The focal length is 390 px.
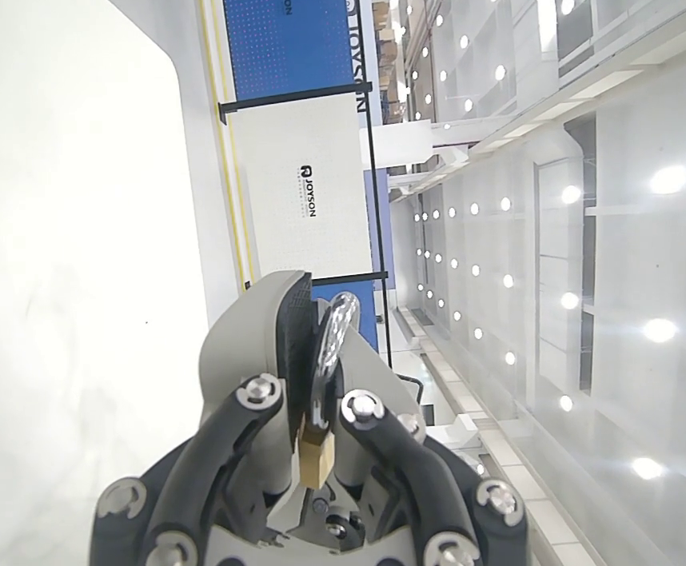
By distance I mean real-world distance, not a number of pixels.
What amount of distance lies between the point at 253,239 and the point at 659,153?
5697 mm

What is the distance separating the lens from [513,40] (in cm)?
731.9

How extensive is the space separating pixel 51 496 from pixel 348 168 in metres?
3.028

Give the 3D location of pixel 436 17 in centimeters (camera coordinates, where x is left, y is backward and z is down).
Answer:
(-217.7, -933.7, -622.7)

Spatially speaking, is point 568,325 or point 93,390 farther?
point 568,325

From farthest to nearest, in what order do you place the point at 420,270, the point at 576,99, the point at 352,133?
the point at 420,270, the point at 576,99, the point at 352,133

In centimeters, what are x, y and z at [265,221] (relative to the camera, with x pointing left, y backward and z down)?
(65.1, -320.7, -51.0)

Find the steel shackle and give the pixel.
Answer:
[333,331]

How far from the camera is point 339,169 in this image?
3.084 meters

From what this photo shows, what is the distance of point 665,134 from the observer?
5264 mm

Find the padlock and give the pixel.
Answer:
(317, 460)

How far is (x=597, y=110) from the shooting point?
20.638 feet

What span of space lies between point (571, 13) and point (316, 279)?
20.948 ft

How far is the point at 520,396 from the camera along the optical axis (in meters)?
8.705

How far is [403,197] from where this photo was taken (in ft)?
34.421

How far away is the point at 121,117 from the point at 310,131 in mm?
2833

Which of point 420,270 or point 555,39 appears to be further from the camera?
point 420,270

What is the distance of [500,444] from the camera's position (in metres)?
8.699

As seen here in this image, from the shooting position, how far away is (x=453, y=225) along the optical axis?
1032.6 cm
